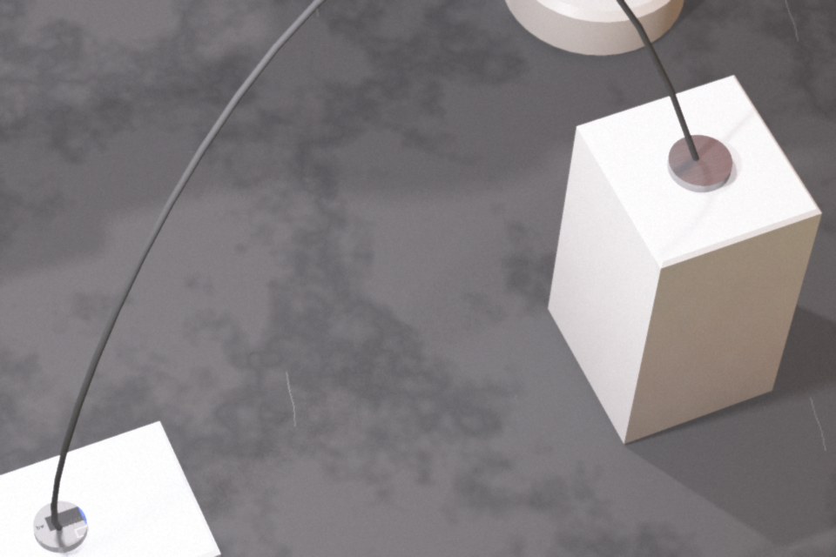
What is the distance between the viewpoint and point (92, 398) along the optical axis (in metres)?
1.398

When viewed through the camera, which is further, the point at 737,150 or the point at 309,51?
the point at 309,51

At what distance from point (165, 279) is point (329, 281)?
8.1cm

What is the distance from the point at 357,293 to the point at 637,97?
194mm

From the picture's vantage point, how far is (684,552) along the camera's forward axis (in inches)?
53.80

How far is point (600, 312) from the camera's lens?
1.369m

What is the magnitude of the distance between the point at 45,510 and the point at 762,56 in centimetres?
46.9

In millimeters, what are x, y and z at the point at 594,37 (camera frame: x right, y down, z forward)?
(92, -125, 1519)

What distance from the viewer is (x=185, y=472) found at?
1.377m

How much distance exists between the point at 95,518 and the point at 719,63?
43.2 centimetres

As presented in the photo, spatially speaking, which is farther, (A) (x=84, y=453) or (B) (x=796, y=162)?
(B) (x=796, y=162)

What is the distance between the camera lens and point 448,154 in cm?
149.3

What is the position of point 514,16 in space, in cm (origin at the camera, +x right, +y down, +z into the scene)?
(5.1, -13.9, 154.8)

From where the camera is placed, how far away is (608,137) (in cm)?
131.4

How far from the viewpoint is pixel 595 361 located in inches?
55.03

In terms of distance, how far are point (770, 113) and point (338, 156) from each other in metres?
0.227

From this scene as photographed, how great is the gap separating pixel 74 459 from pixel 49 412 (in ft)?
0.178

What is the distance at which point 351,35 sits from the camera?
1.535m

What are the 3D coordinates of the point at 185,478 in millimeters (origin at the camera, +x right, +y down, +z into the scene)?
(-107, 92, 1343)

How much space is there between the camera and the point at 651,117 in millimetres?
1322
